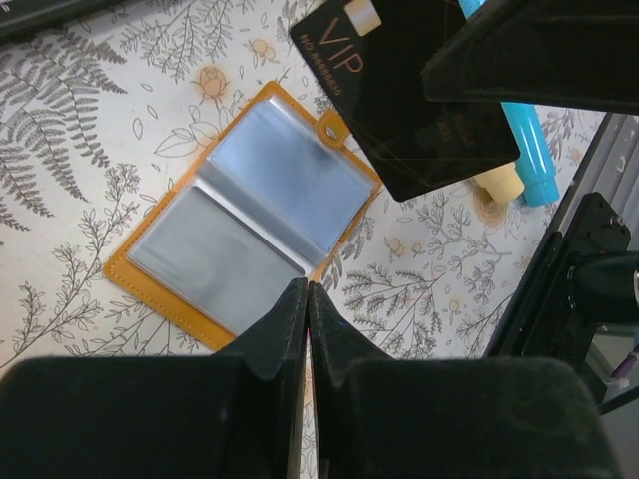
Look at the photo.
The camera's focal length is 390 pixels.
Which one is closer to the lens, the surface at 229,61 or the surface at 610,226, in this image? -> surface at 229,61
Does the surface at 561,245 lie farther from the camera than the surface at 213,283? True or false? -> true
What's the distance from my viewpoint to the surface at 166,146? Report lengths in cm. Digits only. -> 22.9
Length of the straight line joining the surface at 166,146 and the surface at 610,226? Report lengths in cm. Digits only. -> 41.5
Please report the distance between the lens and the surface at 66,424. Report lengths in cm. Digits only. -> 3.0
